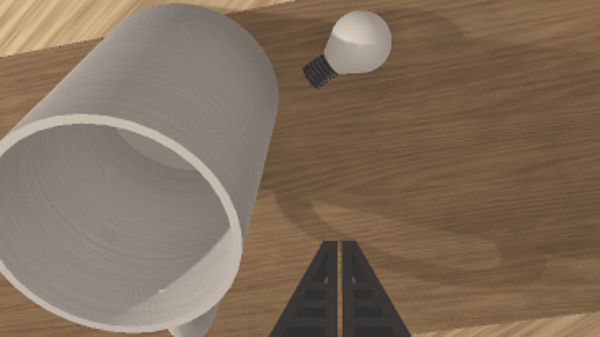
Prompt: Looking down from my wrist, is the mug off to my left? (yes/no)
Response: yes

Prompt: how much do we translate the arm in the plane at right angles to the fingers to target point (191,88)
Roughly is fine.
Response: left 5 cm, up 1 cm

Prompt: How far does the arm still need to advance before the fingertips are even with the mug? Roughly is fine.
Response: 12 cm

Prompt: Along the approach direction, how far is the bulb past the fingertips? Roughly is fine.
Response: 13 cm

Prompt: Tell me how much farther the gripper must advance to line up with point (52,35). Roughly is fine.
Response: 16 cm

